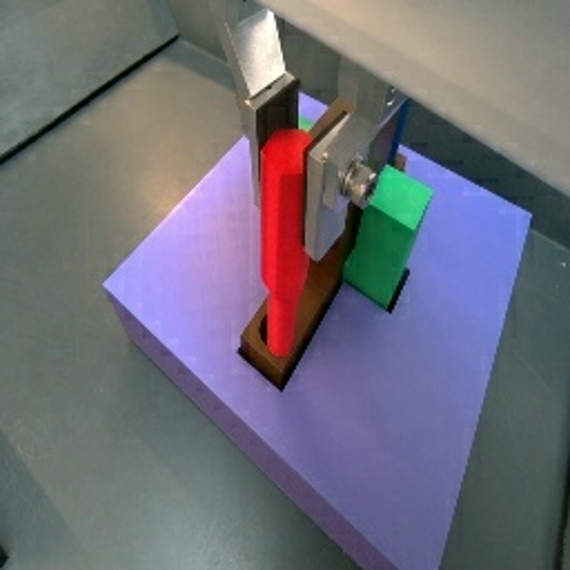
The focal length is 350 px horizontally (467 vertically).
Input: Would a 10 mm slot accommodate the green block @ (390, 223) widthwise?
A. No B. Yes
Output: A. No
